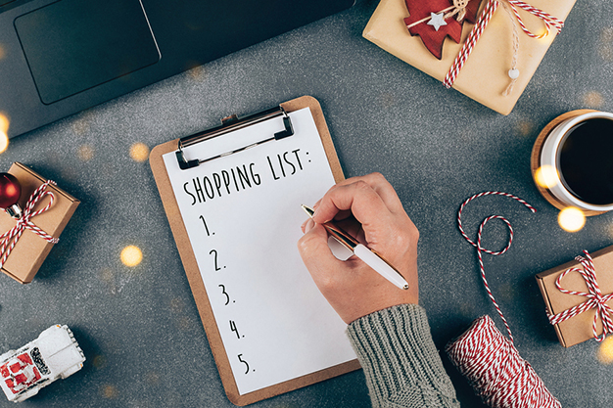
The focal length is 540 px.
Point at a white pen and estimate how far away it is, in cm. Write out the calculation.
Position in the image: (363, 252)
Endpoints: (302, 204), (408, 288)
Apparent size = √((408 - 302)² + (288 - 204)²) = 135 px
Actual size ≈ 10.6 cm
Depth = focal length · actual size / apparent size = 540 · 10.6 / 135 = 42.4 cm
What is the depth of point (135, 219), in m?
0.535
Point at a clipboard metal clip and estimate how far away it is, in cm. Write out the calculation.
Position in the image: (232, 127)
Endpoints: (176, 154), (289, 115)
Apparent size = √((289 - 176)² + (154 - 115)²) = 120 px
Actual size ≈ 11.5 cm
Depth = focal length · actual size / apparent size = 540 · 11.5 / 120 = 51.8 cm
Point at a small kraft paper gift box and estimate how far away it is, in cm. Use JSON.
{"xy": [597, 294], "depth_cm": 49.2}
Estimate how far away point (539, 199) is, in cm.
53.0
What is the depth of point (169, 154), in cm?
52.7
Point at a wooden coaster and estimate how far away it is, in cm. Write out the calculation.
Position in the image: (539, 153)
Endpoints: (553, 119), (556, 207)
Apparent size = √((556 - 553)² + (207 - 119)²) = 88 px
Actual size ≈ 8.5 cm
Depth = focal length · actual size / apparent size = 540 · 8.5 / 88 = 52.2 cm
